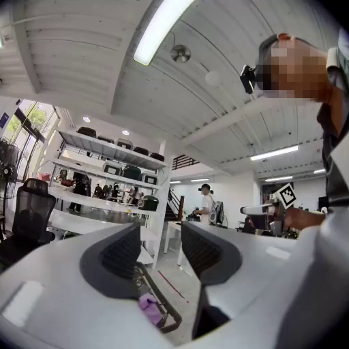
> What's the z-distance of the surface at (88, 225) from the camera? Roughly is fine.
Around 111 cm.
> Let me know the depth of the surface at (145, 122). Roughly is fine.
Around 217 cm.
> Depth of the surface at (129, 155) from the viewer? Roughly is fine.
Around 154 cm.
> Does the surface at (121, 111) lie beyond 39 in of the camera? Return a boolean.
True
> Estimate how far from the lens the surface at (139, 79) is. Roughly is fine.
Around 118 cm.
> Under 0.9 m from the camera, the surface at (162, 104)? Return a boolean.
False
